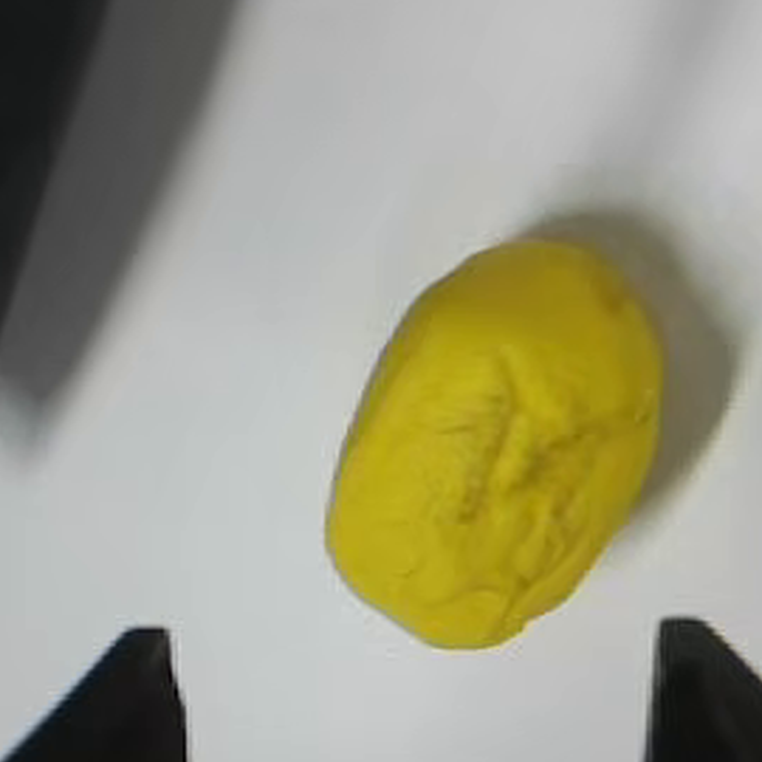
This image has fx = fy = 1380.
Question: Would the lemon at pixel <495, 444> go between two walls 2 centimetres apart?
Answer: no

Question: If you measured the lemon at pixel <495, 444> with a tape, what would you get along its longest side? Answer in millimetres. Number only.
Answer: 64

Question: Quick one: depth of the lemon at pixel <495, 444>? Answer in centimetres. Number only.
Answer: 19.6

